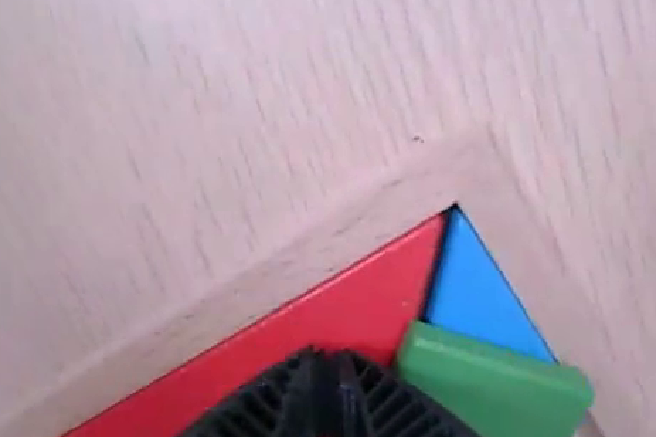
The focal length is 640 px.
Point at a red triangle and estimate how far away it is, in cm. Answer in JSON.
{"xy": [362, 311], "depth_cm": 12.8}
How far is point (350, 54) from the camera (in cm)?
11.3
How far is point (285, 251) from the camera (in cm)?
12.5
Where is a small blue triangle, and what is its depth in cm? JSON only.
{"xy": [475, 304], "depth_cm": 12.6}
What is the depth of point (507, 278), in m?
0.126
